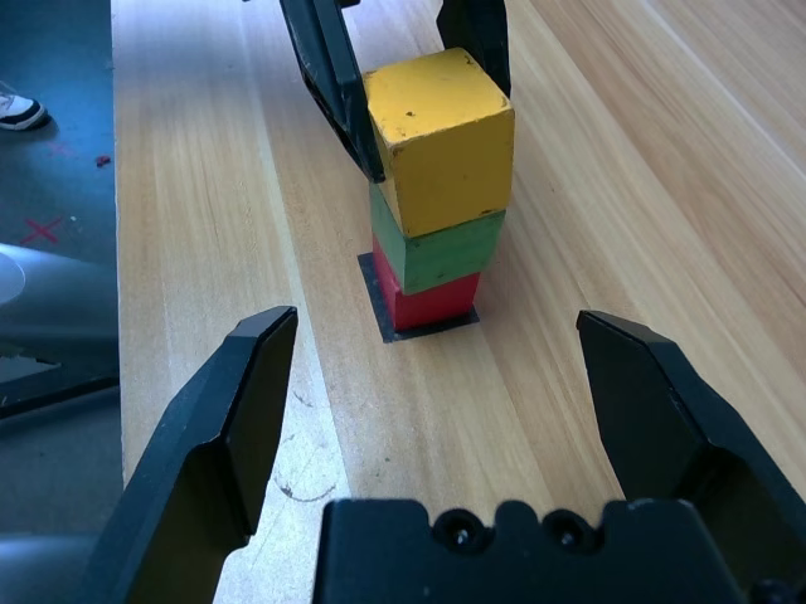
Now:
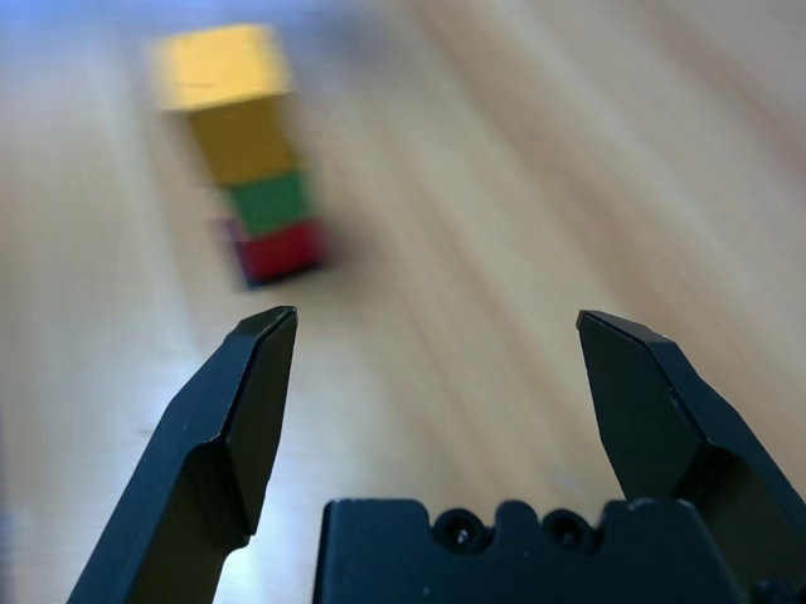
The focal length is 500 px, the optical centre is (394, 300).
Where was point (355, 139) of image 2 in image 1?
hidden
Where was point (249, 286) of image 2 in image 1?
[390, 336]
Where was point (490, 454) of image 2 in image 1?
hidden
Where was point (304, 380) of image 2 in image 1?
[448, 454]
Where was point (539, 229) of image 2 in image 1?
[715, 303]
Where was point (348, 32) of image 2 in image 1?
hidden
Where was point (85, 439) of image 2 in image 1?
hidden
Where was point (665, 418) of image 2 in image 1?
on the gripper
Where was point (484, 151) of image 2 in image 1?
[649, 205]
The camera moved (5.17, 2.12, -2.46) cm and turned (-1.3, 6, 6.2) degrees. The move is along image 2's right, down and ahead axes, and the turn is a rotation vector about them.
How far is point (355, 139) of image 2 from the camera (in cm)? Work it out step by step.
Match in image 1: hidden, so can't triangulate
Depth by eye ≈ 32.2 cm
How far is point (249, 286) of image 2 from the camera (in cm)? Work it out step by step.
Match in image 1: (390, 336)
Lens distortion: small
With the camera's turn undone = (390, 336) rotated by (1.3, -6, -6.2) degrees = (341, 328)
Disparity in x = 341 - 249 = 92 px
Pixels from centre = 341 - 394 = -53 px
Depth = (focal length × move right - pixels from centre × move ahead) / disparity = (500 × 5.17 - (-53) × (-2.46)) / 92 = (2585 - 130.38) / 92 = 2454.62 / 92 = 26.7 cm
